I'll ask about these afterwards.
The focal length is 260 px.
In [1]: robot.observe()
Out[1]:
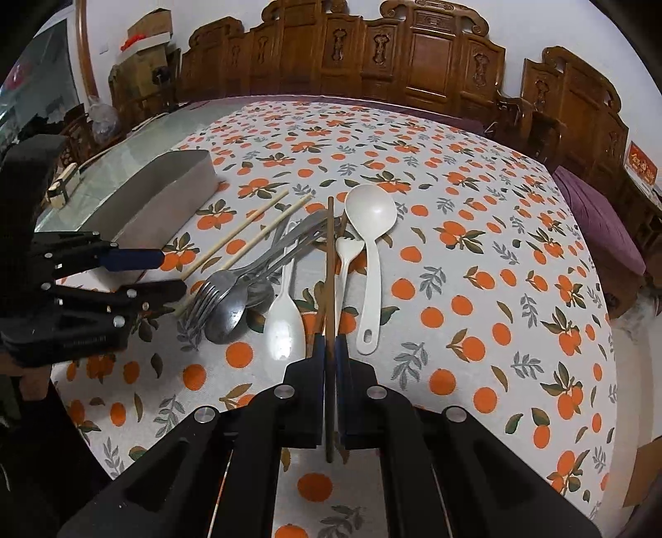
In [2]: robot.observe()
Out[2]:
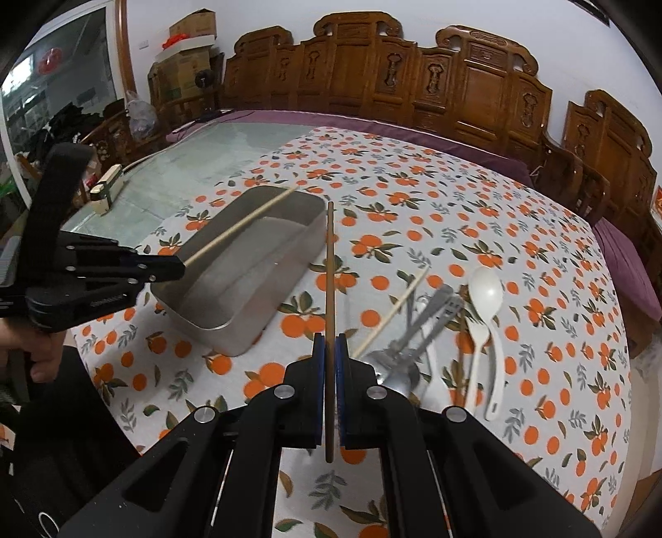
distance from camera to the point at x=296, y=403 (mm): 78
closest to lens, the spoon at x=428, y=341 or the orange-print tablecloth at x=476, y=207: spoon
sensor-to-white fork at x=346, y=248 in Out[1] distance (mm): 211
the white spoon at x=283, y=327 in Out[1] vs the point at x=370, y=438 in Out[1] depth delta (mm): 106
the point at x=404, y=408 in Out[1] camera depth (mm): 69
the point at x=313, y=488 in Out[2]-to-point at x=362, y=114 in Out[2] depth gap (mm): 1000
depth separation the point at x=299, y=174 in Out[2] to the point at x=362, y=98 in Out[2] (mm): 641
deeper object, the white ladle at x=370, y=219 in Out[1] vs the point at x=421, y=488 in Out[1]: white ladle at x=370, y=219 in Out[1]
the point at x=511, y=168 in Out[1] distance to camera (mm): 380
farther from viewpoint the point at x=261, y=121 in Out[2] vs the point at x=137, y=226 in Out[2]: point at x=261, y=121 in Out[2]
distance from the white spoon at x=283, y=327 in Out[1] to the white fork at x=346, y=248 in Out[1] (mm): 85
